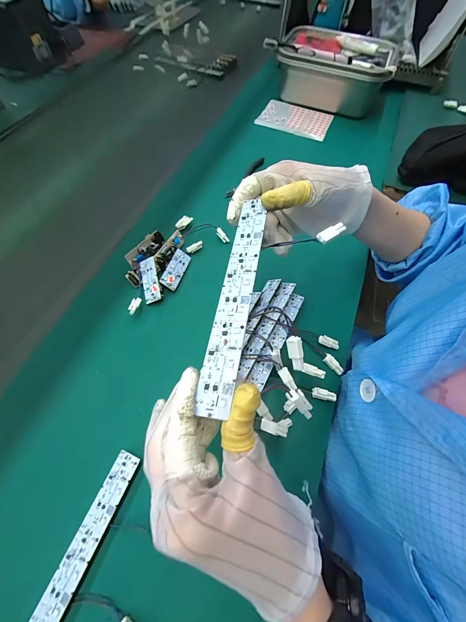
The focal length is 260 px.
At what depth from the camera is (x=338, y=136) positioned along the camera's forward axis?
625 mm

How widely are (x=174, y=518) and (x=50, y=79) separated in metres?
1.02

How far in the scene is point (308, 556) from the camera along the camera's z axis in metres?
0.14

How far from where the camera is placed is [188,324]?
0.37 m

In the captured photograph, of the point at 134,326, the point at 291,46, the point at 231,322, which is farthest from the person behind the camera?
the point at 291,46

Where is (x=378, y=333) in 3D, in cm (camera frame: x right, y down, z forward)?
(48.7, 7.5, 88.0)

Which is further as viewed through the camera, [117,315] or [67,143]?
[67,143]

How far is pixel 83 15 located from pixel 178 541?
1.31m

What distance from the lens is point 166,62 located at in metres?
0.67

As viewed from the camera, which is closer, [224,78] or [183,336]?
[183,336]

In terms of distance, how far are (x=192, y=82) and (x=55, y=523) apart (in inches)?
34.92

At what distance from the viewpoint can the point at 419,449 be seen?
176 mm

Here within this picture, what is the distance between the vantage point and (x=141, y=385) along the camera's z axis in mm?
355

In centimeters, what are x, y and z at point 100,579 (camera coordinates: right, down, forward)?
(-11.8, 23.9, 23.4)

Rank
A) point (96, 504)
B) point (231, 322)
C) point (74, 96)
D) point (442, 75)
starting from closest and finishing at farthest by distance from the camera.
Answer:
point (231, 322)
point (96, 504)
point (442, 75)
point (74, 96)

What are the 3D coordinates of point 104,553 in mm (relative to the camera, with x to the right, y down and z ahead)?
(-118, 223, 241)

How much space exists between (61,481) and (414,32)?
123.1cm

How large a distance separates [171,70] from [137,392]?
2.613 feet

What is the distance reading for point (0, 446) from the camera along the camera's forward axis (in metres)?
0.29

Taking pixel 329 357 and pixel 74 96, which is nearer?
pixel 329 357

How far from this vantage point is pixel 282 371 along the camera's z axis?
283 mm

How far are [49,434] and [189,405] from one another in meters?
0.26

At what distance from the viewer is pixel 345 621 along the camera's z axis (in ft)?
0.49
